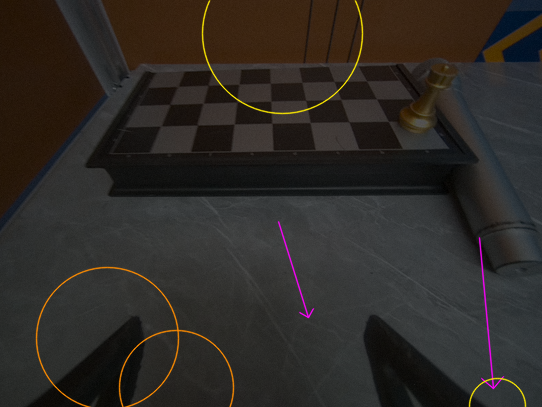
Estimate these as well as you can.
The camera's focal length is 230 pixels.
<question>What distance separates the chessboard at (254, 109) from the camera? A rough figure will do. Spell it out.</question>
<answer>twenty-three centimetres</answer>
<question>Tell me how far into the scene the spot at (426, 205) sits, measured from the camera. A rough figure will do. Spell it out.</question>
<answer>twenty-one centimetres</answer>
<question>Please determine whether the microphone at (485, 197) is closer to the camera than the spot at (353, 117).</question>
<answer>yes</answer>
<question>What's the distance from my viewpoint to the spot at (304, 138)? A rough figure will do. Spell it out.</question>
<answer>twenty centimetres</answer>
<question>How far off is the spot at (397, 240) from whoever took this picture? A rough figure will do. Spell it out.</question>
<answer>nineteen centimetres</answer>
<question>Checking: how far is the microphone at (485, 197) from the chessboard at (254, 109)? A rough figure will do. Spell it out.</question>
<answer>twenty centimetres</answer>
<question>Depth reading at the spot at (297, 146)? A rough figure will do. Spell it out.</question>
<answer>twenty centimetres</answer>
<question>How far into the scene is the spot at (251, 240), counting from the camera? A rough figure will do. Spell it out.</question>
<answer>nineteen centimetres</answer>
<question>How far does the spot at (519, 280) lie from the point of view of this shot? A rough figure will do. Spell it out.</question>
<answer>seventeen centimetres</answer>
